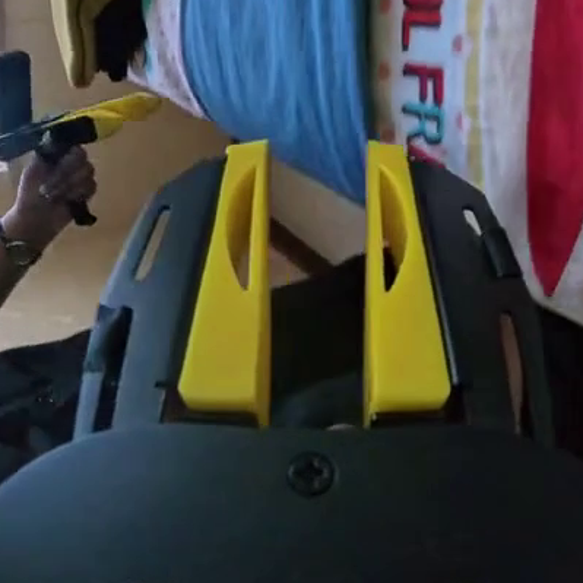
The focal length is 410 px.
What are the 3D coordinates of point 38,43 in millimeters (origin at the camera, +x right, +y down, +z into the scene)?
(-754, -644, 883)

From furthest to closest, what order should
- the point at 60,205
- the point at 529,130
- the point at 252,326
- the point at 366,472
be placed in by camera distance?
the point at 60,205, the point at 529,130, the point at 252,326, the point at 366,472

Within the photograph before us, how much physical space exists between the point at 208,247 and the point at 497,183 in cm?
11.3

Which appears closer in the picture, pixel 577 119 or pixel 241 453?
pixel 241 453

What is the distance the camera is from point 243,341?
74mm

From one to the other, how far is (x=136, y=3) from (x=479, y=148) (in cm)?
46.4

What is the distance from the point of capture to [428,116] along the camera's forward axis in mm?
147

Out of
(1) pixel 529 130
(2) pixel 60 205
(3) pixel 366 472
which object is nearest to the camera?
(3) pixel 366 472

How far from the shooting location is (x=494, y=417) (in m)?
0.063

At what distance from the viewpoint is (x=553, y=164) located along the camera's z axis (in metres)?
0.116

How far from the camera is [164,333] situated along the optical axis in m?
0.075

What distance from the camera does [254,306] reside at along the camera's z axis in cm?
7.7

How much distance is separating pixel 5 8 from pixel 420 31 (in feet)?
4.112

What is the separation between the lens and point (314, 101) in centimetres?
18.4

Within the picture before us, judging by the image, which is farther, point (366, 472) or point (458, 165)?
point (458, 165)

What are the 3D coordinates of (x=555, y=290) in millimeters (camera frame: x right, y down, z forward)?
(103, 6, 142)

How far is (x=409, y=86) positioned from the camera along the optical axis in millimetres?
147

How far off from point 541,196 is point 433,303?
0.086 metres

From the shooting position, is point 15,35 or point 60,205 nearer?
point 60,205

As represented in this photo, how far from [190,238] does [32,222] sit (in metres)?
0.412

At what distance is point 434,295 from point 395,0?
0.130 metres

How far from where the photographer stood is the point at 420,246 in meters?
0.083

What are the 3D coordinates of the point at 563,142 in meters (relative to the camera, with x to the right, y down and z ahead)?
(0.090, -0.043, 0.109)
